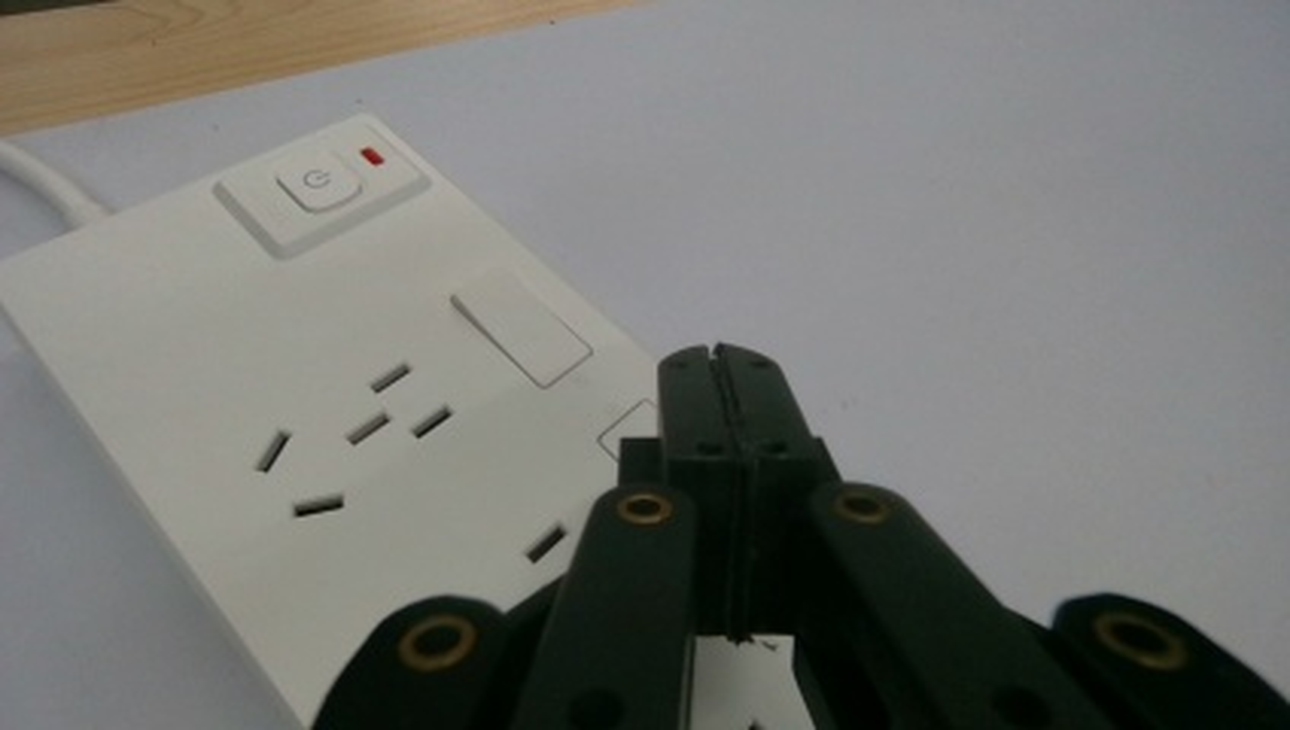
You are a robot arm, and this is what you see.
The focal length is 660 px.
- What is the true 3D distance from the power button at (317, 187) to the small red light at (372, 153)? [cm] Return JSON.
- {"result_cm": 1.6}
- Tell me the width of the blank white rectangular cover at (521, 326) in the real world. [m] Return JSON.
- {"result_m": 0.014}
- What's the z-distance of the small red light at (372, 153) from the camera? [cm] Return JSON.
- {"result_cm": 15.5}
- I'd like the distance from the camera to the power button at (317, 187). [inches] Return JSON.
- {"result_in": 5.7}
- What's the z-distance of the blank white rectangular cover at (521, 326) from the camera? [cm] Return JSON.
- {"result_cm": 13.5}
